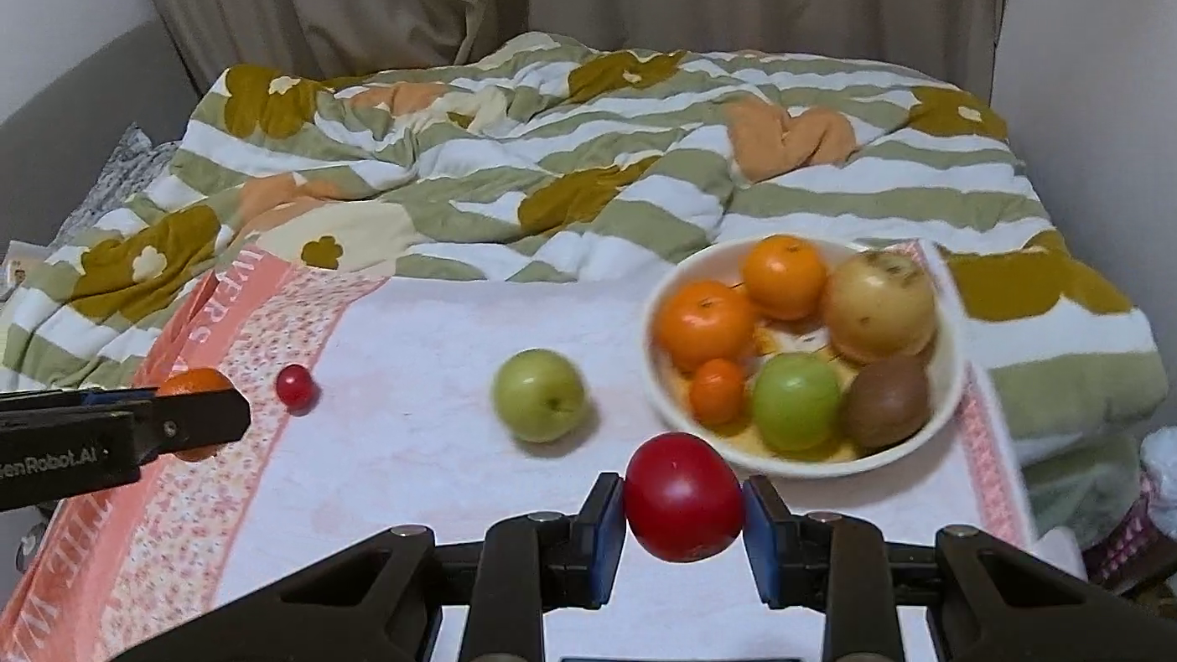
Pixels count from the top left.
> Would lifting the small red fruit @ (296,385) straight up in the picture leave it on the left side of the image?
Yes.
> For the small red fruit @ (296,385) to have a larger x coordinate than the green apple @ (536,394), which way must the x-axis increase across the image: left or right?
Left.
> A shout from the camera bounces off each object. Which of the red apple @ (684,507) or the green apple @ (536,394) sends its echo back slower?
The green apple.
> Would a negative result for the width of the green apple @ (536,394) minus the width of the red apple @ (684,507) indicate a calculation mistake?
Yes.
